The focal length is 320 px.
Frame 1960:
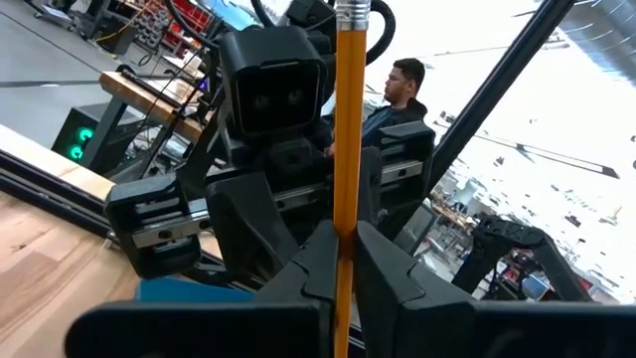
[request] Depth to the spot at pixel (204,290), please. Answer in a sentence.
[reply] The spot at pixel (204,290) sits about 0.49 m away.
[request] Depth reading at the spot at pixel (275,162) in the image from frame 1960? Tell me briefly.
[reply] About 0.19 m from the camera.
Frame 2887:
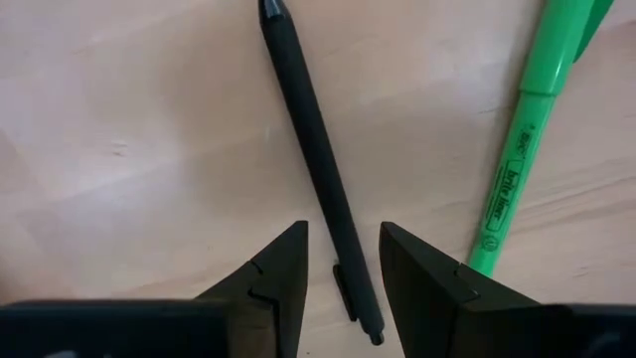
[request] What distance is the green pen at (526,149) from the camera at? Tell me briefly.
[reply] Roughly 0.10 m from the viewpoint.
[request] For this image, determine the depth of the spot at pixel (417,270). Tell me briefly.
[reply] About 0.08 m.
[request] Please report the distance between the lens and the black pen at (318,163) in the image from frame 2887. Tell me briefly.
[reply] Roughly 0.11 m.
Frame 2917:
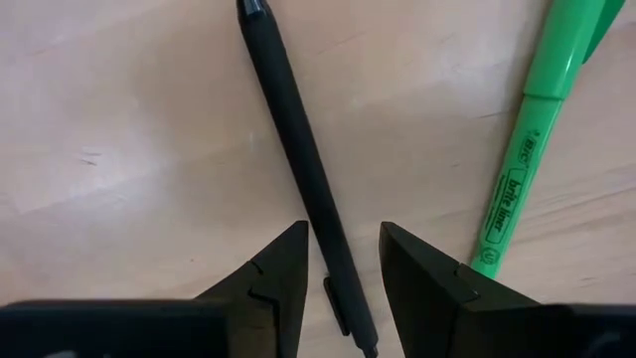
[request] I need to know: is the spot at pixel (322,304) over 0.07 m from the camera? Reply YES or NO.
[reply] YES
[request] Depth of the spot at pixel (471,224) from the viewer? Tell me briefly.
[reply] 0.12 m or so.
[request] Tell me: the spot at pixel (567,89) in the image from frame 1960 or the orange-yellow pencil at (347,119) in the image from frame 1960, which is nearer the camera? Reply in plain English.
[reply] The orange-yellow pencil at (347,119) in the image from frame 1960, by the look of it.
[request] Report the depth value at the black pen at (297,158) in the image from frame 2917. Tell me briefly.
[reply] Depth: 0.10 m.
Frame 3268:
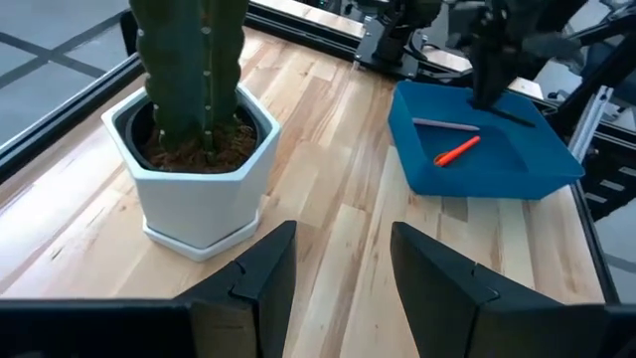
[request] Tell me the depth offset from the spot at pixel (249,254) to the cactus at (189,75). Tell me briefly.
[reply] Around 0.13 m, I think.
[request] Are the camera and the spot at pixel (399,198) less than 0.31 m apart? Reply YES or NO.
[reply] NO
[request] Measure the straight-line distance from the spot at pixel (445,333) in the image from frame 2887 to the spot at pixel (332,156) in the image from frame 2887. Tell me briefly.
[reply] Estimated: 0.07 m.
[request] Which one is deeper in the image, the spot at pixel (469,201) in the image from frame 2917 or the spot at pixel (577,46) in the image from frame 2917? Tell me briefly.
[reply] the spot at pixel (469,201) in the image from frame 2917
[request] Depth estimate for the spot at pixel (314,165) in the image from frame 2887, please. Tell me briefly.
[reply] Maybe 0.11 m.
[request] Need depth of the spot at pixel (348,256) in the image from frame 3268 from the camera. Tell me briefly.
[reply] 0.38 m or so.
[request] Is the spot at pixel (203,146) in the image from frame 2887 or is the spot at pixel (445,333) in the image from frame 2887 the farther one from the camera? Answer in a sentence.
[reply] The spot at pixel (203,146) in the image from frame 2887 is the more distant one.
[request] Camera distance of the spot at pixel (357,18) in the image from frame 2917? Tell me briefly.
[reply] Around 0.09 m.
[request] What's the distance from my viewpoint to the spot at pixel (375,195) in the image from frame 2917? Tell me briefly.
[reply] Estimated at 0.11 m.
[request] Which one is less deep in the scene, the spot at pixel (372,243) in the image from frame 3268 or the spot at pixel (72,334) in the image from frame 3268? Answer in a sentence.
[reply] The spot at pixel (72,334) in the image from frame 3268 is the nearer one.
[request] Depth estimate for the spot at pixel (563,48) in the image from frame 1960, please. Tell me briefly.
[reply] Somewhere near 2.73 m.
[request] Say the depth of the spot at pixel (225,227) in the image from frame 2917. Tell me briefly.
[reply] About 0.12 m.
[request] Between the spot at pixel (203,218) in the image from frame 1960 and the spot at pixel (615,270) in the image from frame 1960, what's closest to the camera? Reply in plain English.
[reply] Closer: the spot at pixel (203,218) in the image from frame 1960
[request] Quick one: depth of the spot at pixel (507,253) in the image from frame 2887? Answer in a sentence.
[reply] The camera is 0.13 m from the spot at pixel (507,253) in the image from frame 2887.
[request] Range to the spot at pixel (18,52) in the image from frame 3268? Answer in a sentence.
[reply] I'd say 1.73 m.
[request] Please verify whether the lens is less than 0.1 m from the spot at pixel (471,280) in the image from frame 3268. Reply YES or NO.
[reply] YES
